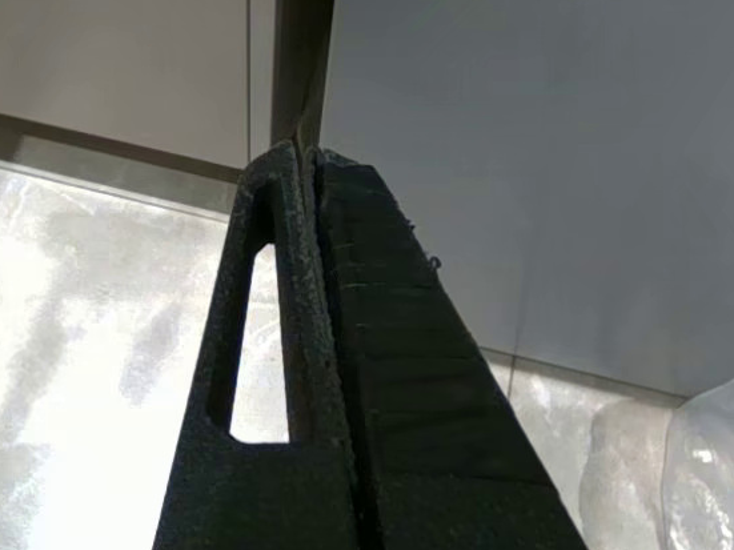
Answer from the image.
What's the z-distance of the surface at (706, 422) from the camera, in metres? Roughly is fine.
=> I'd estimate 0.77 m.
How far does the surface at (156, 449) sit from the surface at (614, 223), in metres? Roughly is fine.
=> approx 0.45 m
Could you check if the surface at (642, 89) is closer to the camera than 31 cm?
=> no
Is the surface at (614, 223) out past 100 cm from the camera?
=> no
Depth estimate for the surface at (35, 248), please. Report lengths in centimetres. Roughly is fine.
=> Its depth is about 82 cm.
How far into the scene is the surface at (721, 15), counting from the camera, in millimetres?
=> The camera is 403 mm from the surface at (721, 15).
